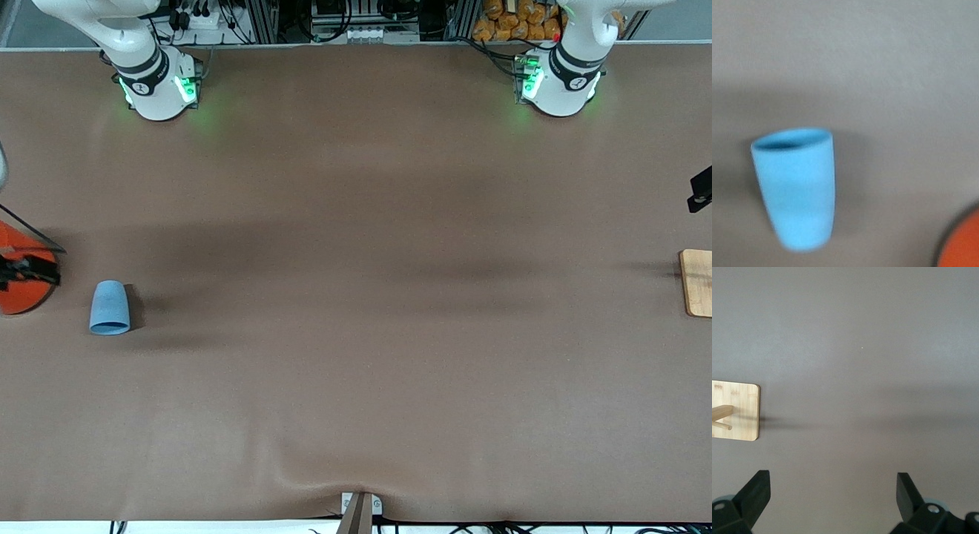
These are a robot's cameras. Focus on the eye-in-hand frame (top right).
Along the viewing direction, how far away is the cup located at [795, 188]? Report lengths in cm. About 33.5 centimetres
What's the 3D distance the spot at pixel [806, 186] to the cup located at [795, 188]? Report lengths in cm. About 1.0 centimetres
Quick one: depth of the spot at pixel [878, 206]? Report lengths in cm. About 40.0 centimetres
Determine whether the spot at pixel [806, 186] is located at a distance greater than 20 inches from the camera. No
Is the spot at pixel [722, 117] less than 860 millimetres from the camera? Yes
